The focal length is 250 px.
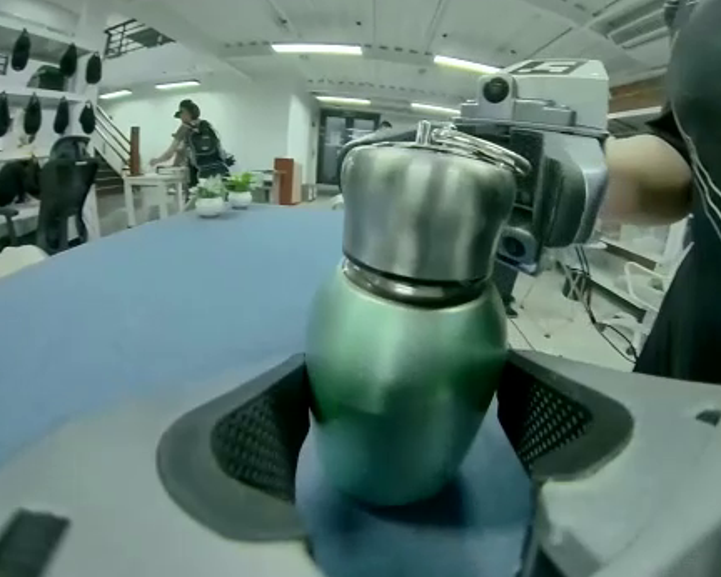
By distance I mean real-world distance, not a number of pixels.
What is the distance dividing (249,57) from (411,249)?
509.2 centimetres

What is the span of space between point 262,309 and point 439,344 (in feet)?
0.657

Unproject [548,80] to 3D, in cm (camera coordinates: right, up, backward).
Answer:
(11.3, 12.4, -9.3)

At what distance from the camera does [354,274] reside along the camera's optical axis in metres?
0.083

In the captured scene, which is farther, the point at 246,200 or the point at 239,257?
the point at 246,200

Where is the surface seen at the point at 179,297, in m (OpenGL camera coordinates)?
(-0.184, -0.016, -0.238)

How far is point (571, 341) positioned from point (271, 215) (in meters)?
2.038

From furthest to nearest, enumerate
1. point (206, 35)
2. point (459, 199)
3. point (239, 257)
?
point (206, 35) → point (239, 257) → point (459, 199)

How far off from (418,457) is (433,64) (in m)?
4.572

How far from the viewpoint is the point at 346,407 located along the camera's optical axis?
90 mm

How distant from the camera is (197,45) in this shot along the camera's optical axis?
2.397m

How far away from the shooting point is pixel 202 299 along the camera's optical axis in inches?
9.55

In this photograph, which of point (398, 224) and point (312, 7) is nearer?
point (398, 224)

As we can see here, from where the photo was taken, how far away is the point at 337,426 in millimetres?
96

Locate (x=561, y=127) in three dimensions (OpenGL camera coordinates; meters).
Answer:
(0.113, 0.088, -0.095)

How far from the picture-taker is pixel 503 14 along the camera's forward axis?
1383mm

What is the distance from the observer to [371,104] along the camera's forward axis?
4132mm

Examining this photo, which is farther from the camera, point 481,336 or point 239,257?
point 239,257

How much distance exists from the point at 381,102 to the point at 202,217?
5064 mm

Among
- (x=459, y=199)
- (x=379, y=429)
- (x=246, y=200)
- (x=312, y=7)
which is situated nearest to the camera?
(x=459, y=199)

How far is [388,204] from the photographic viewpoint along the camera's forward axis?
0.069 meters

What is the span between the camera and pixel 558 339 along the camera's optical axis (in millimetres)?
1520

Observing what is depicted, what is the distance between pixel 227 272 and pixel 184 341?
0.426 ft
